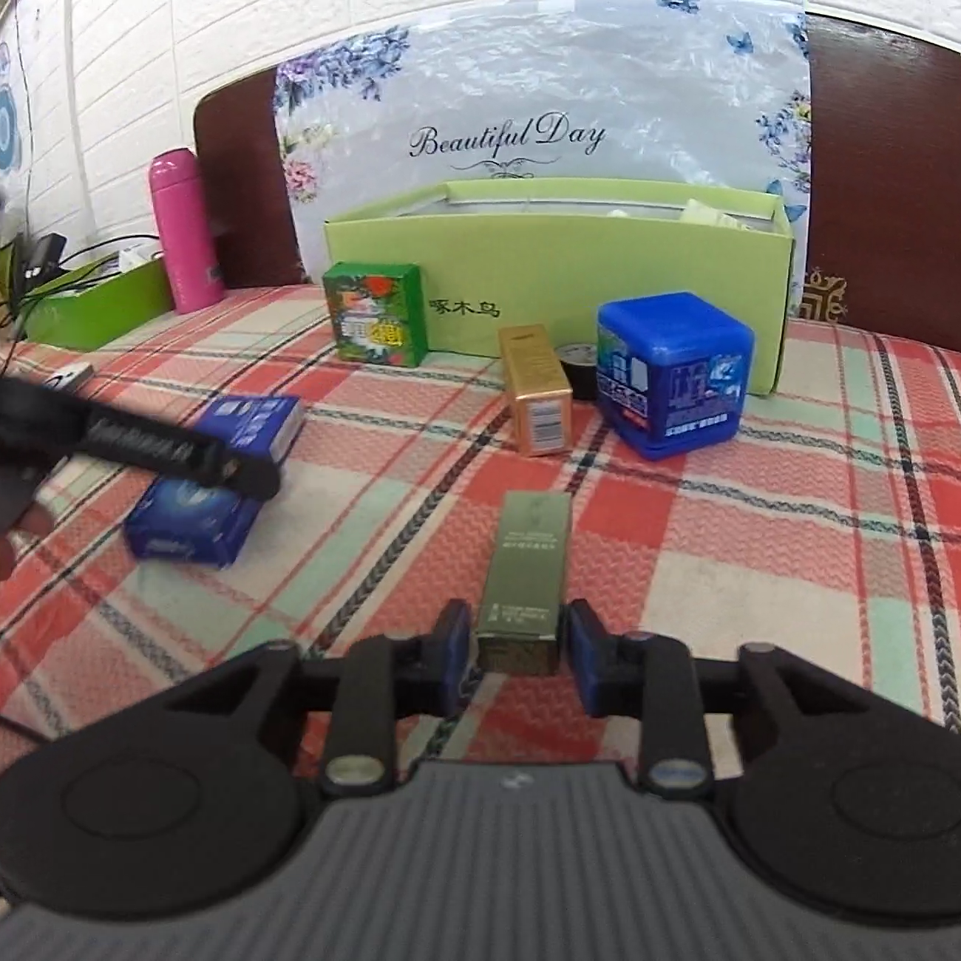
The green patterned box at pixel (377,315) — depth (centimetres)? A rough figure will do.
31 cm, roughly.
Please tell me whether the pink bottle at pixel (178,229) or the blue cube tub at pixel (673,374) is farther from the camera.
The more distant is the pink bottle.
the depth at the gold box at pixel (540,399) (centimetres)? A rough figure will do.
Somewhere near 23 cm.
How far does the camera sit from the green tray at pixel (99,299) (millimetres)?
The green tray at pixel (99,299) sits about 458 mm away.
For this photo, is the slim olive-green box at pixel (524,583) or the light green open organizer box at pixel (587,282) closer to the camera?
The slim olive-green box, it seems.
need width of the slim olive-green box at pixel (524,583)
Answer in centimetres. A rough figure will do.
I'd estimate 2 cm.
